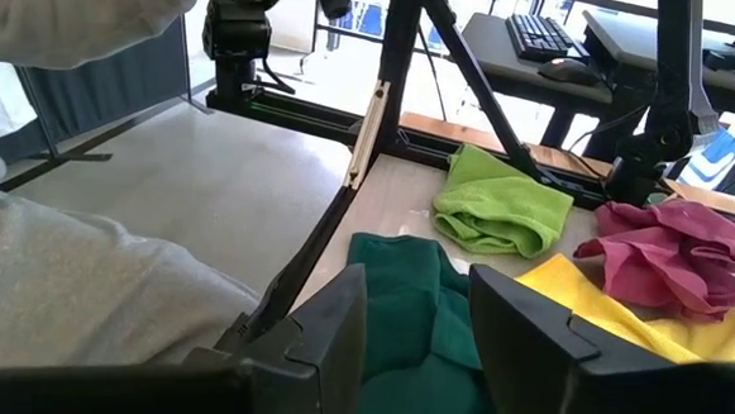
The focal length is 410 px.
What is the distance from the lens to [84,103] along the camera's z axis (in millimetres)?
1999

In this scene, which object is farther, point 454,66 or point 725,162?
point 725,162

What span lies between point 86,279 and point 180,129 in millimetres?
2019

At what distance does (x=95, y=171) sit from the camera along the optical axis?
1.897m

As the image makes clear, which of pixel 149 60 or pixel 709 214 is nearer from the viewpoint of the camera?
pixel 709 214

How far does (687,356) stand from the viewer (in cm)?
33.0

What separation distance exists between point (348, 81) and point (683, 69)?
2.772 meters

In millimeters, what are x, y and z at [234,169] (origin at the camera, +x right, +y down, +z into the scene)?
(-657, -188, 2064)

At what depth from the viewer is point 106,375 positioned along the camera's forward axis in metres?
0.036

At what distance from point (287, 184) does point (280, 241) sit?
16.67 inches

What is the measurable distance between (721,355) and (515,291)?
1.302 feet

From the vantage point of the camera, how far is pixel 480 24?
4.039 ft

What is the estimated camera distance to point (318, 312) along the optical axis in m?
0.076

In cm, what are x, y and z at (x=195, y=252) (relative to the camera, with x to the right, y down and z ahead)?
(-64.5, 17.2, 156.2)

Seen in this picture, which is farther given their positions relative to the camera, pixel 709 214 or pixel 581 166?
pixel 581 166

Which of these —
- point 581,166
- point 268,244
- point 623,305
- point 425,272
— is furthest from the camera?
point 268,244

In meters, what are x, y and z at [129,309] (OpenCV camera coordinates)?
(-0.278, 0.120, 0.486)

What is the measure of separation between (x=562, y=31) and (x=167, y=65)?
2.130 meters

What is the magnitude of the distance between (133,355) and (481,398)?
39.6 centimetres

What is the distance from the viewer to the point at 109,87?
2.088m

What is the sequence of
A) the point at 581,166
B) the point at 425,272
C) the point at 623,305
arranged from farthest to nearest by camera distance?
the point at 581,166 → the point at 623,305 → the point at 425,272

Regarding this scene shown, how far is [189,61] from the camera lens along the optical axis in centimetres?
274.0

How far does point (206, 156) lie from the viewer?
2.126 metres
